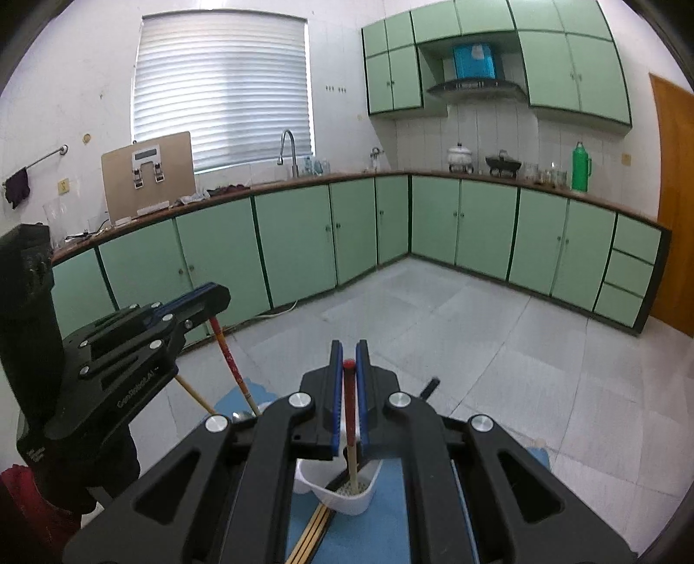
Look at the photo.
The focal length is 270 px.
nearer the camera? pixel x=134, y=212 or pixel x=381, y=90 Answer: pixel x=134, y=212
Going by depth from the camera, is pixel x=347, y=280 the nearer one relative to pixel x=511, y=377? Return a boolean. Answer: false
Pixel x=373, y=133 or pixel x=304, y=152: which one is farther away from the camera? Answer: pixel x=373, y=133
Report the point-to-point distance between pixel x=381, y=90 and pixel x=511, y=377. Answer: approx. 8.3 feet
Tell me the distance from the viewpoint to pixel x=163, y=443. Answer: approx. 2.5 feet
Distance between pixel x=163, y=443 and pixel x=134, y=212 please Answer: approx. 3.8 feet
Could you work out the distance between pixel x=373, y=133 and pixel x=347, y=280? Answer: approx. 5.2 feet
